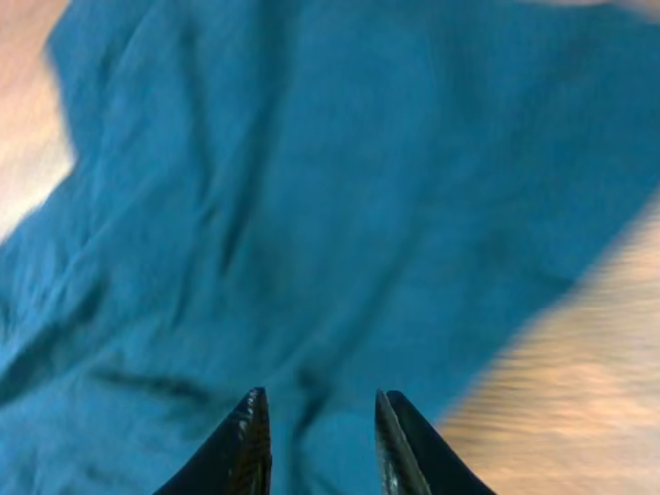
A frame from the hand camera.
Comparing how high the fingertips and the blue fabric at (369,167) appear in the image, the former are lower.
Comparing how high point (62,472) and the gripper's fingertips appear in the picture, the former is lower.
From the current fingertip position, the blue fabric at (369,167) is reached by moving 16 mm to the right, 20 mm up and 125 mm forward.
